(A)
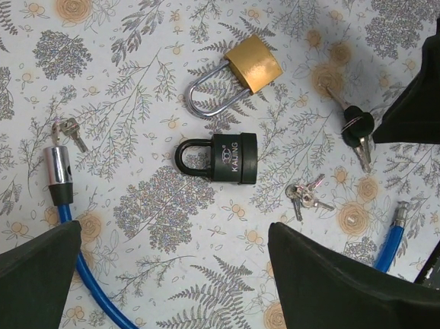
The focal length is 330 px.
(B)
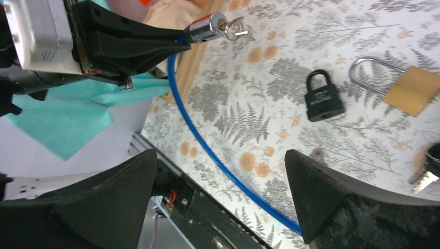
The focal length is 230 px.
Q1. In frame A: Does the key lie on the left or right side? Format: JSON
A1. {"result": "left"}

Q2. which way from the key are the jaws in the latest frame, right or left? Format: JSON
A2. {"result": "left"}

